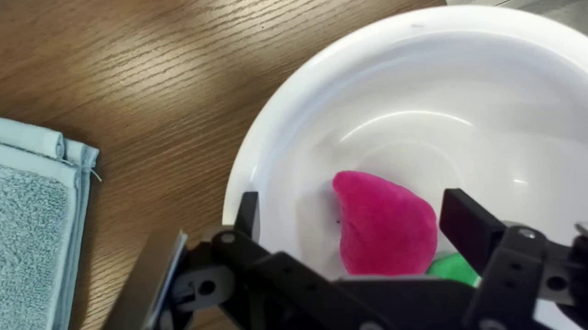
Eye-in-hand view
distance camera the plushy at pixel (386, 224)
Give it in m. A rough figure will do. Approx. 0.18 m.
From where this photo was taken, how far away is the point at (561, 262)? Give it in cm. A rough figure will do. Approx. 11 cm.
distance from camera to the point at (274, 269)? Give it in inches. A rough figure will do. Approx. 4 in.
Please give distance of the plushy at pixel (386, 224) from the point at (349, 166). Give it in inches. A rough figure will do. Approx. 2 in.
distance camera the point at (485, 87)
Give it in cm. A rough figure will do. Approx. 17 cm.
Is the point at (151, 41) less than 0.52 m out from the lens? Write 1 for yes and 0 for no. 1
